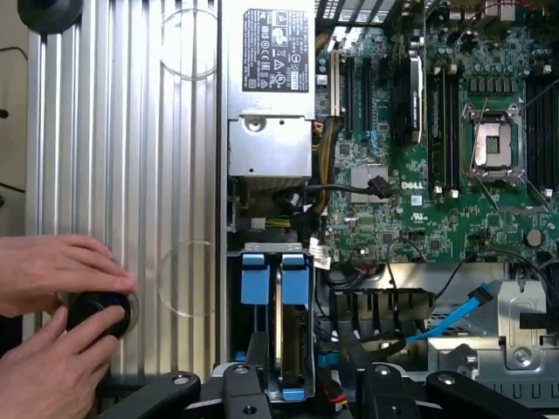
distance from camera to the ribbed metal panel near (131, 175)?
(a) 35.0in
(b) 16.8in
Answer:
b
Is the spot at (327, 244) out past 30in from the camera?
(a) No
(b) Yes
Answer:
a
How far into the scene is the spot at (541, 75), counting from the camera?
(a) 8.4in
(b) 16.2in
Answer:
b
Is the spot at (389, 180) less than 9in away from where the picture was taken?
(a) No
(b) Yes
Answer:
a
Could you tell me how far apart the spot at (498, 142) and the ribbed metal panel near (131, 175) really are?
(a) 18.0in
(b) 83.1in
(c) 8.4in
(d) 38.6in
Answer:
a
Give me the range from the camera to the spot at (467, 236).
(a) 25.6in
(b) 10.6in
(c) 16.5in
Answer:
c
